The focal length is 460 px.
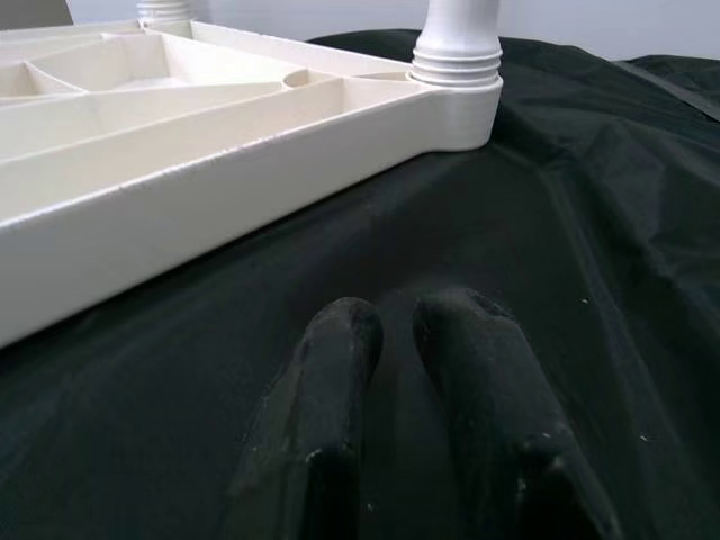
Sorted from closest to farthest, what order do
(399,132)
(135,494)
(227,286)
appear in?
(135,494)
(227,286)
(399,132)

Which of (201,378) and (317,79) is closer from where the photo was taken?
(201,378)

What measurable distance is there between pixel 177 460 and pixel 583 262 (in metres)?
0.129

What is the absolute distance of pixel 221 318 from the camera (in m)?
0.123

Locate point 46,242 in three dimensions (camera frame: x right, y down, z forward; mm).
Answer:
(-82, -6, 119)

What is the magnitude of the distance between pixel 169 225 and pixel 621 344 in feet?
0.447

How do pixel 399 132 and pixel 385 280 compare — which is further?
pixel 399 132

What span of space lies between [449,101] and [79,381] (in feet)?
0.636

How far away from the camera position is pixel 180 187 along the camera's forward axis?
0.469 ft

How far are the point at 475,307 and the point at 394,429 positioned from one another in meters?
0.030

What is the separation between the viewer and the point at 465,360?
0.227ft

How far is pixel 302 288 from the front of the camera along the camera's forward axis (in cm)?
13.5

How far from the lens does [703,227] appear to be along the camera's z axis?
16.0 centimetres

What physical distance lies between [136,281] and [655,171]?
0.648 feet

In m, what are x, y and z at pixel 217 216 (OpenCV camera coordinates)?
(-0.049, -0.017, 0.158)

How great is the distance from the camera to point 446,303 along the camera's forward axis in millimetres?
83

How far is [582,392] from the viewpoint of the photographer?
107 millimetres

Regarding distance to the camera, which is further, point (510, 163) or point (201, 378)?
point (510, 163)

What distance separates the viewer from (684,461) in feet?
0.307

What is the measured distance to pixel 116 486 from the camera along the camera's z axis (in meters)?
0.090

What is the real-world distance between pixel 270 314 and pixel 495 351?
0.073 m

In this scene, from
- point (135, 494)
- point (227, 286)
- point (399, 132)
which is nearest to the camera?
point (135, 494)

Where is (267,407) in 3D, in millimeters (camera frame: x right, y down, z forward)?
(-13, 20, 62)
